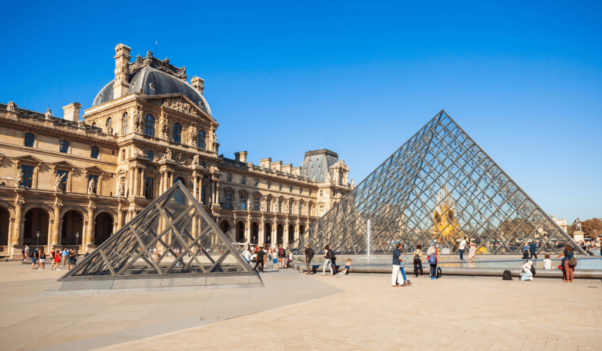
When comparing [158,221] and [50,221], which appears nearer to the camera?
[158,221]

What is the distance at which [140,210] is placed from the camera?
3781 centimetres

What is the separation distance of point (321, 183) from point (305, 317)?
60342 mm

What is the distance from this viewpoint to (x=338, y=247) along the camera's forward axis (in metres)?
24.1

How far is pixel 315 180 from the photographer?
234 feet

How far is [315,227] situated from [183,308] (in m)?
19.5

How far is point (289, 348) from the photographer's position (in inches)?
217

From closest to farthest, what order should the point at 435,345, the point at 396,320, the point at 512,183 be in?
the point at 435,345, the point at 396,320, the point at 512,183

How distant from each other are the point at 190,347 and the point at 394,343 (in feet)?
8.81

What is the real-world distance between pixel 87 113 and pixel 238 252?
1468 inches

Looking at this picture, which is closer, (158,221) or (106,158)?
(158,221)

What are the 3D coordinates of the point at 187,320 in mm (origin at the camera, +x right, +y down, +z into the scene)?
(-1918, 2448, 7324)

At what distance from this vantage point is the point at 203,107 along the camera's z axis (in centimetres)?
4772

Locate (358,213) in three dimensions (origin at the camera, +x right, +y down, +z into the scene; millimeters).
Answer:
(3401, 2244, 25516)

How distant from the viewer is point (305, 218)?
64.3 meters

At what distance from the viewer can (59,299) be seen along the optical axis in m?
10.0

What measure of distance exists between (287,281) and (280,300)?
15.6ft

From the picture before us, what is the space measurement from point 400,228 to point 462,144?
7776mm

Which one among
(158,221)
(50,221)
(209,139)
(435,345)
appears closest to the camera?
(435,345)

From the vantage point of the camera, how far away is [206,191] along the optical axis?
1827 inches

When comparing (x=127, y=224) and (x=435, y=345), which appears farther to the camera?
(x=127, y=224)

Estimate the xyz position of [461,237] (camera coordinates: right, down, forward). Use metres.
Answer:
(8.34, 3.25, 22.62)

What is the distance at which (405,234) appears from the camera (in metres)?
22.8
